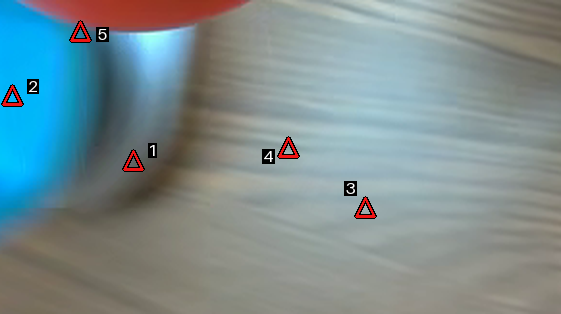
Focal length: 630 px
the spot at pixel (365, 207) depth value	0.347 meters
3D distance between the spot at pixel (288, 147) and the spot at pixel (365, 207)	0.056 meters
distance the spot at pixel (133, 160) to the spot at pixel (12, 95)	0.082 meters
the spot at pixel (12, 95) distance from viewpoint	0.387 meters
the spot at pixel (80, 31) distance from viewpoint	0.366 meters
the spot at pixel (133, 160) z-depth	0.390 meters
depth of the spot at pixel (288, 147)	0.362 meters
